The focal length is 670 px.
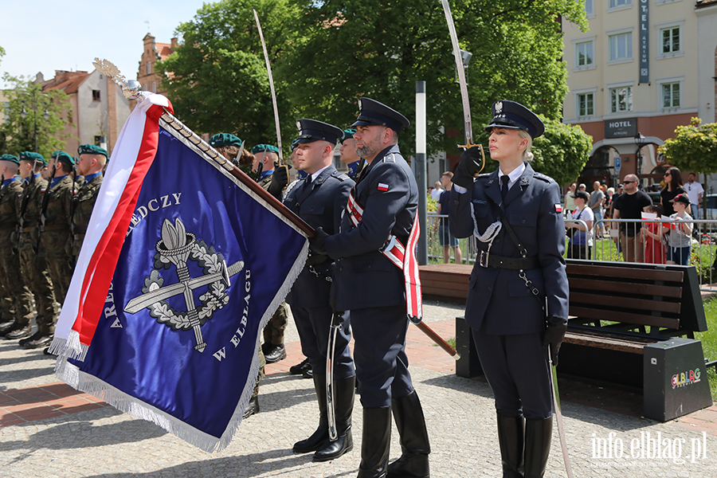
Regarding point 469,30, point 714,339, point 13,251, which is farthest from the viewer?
point 469,30

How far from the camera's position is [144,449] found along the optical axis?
465cm

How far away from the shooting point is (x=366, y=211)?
3.73 meters

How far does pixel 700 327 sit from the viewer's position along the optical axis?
5.15 metres

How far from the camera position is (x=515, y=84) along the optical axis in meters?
26.2

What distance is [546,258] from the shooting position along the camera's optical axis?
11.2ft

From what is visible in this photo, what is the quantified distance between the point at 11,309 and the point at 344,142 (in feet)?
22.5

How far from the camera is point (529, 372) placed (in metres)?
3.44

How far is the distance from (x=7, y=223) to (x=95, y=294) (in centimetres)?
688

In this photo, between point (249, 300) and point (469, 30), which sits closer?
point (249, 300)

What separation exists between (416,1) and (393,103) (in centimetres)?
370

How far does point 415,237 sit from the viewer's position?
3.96m

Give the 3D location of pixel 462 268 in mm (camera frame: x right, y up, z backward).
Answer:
(1698, -475, -10883)

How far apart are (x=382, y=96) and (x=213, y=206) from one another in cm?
2188

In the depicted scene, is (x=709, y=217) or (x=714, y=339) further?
(x=709, y=217)

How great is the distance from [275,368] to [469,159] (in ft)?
13.5

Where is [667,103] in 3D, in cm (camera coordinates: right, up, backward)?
(1862, 819, -4019)

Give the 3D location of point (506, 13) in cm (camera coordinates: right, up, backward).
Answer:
(581, 888, -2620)

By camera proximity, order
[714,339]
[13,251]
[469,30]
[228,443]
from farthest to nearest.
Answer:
[469,30] → [13,251] → [714,339] → [228,443]

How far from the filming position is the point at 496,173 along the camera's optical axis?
3730 millimetres

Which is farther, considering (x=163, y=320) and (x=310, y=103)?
(x=310, y=103)

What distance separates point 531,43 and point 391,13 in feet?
21.4

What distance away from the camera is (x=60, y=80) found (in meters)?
75.6
